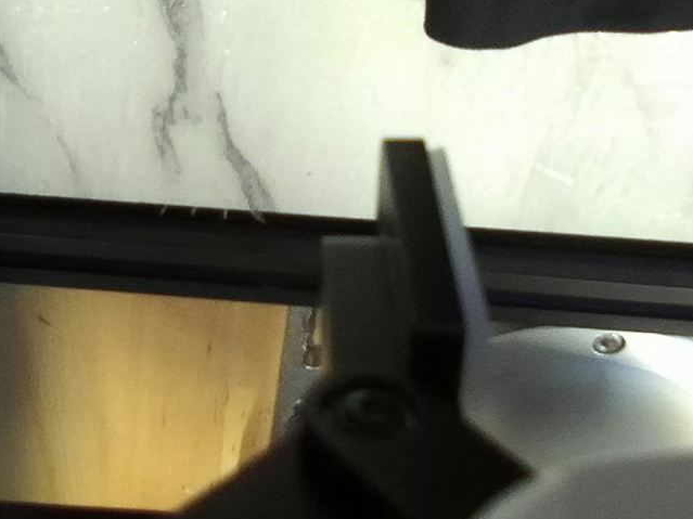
In the depth comparison of the spot at pixel (397, 504) and the spot at pixel (271, 215), the closer one is the spot at pixel (397, 504).
In this image, the depth of the spot at pixel (24, 165) is roughly 312mm.
A straight line from the spot at pixel (249, 401) to the spot at pixel (21, 80) would be 147mm long.
Of the spot at pixel (249, 401) and the spot at pixel (21, 80), the camera is farther from the spot at pixel (249, 401).
The range from the camera to the spot at pixel (623, 92) is 300mm.
The straight-line distance between the spot at pixel (397, 504) and the spot at pixel (628, 387) is 269mm.
The distance between the lens and the spot at pixel (628, 387) is 356mm.
